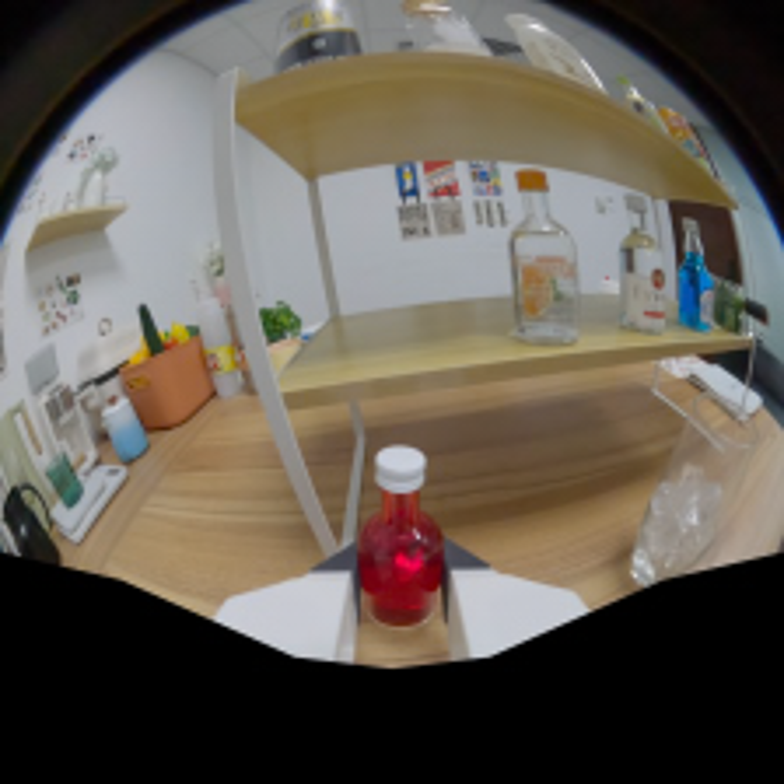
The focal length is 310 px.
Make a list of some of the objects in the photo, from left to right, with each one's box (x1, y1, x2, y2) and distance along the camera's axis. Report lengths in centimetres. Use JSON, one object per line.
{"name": "orange storage basket", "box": [119, 336, 214, 430], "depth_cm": 46.6}
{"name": "green plant", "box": [259, 301, 301, 343], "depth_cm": 123.8}
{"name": "wooden wall shelf", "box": [280, 294, 749, 410], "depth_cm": 16.7}
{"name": "clear glass bottle", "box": [511, 168, 581, 343], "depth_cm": 12.4}

